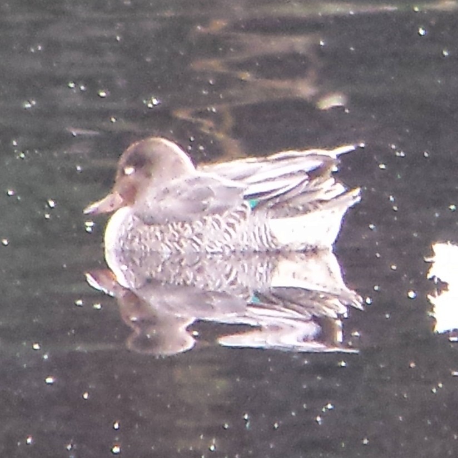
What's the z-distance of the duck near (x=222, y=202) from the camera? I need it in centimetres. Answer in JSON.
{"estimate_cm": 107.5}
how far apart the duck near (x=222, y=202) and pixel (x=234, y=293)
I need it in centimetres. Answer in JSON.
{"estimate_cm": 10.5}
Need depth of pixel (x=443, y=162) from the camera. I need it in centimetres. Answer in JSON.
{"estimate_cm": 107.3}
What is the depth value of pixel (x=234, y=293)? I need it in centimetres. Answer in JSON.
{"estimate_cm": 108.7}
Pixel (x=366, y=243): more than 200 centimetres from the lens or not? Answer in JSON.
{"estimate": false}
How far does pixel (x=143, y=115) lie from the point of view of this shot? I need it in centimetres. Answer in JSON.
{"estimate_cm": 106.4}
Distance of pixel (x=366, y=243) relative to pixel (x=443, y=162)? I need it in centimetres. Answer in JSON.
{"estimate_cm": 12.5}
